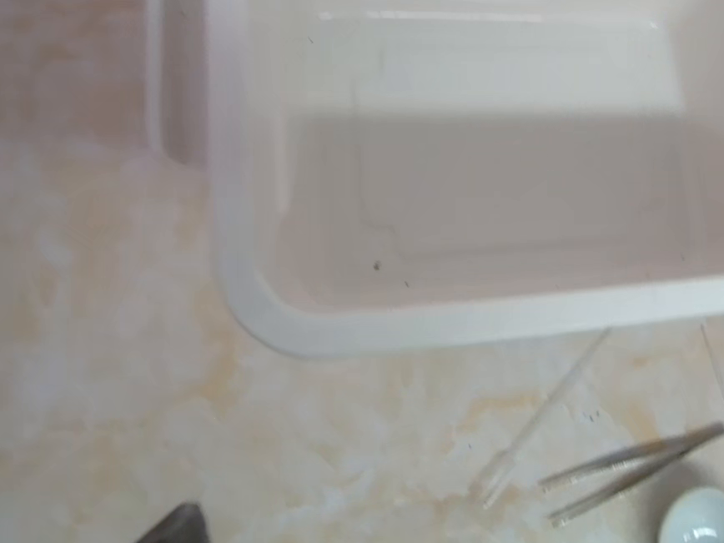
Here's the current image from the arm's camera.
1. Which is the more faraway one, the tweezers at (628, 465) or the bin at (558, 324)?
tweezers
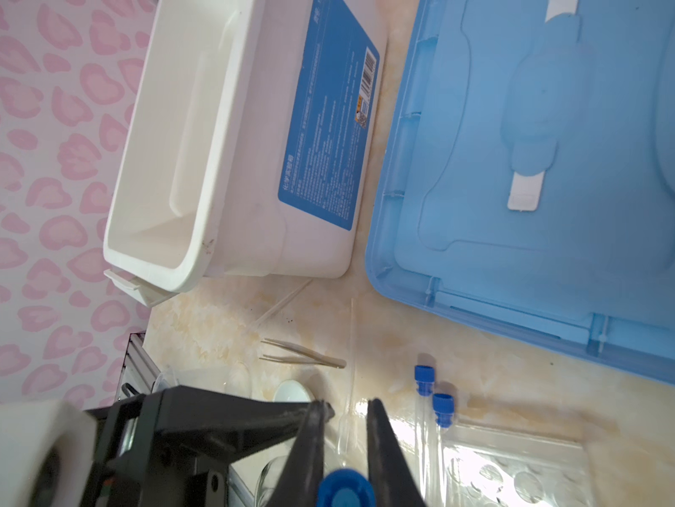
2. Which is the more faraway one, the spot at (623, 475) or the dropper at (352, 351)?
dropper at (352, 351)
